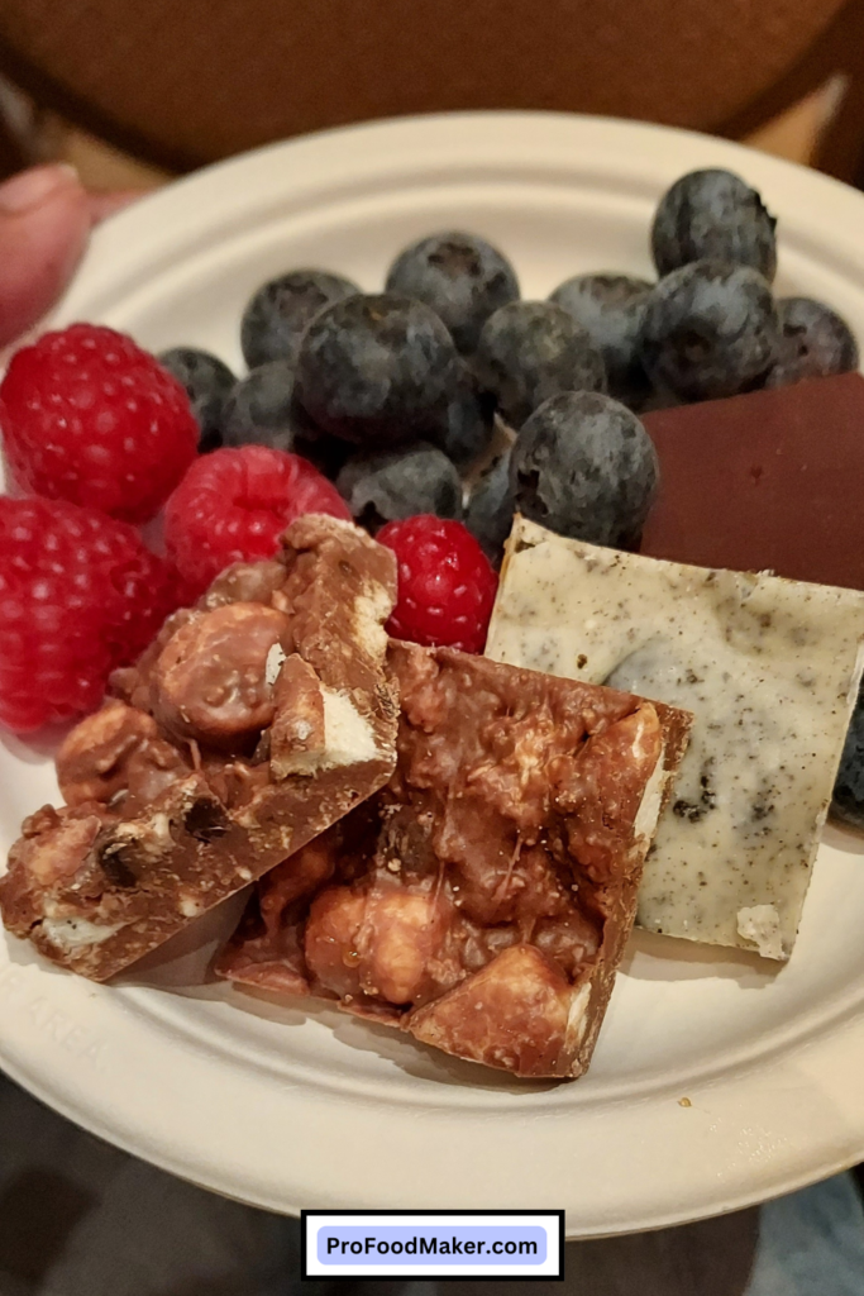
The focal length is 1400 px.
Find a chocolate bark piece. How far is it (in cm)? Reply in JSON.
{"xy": [480, 868], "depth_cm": 13.2}
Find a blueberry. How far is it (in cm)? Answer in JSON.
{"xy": [377, 371], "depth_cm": 15.4}
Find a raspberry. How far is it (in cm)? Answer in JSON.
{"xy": [240, 508], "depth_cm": 15.4}
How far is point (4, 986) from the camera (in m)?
0.13
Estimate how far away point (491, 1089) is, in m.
0.13
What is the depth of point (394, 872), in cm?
13.5
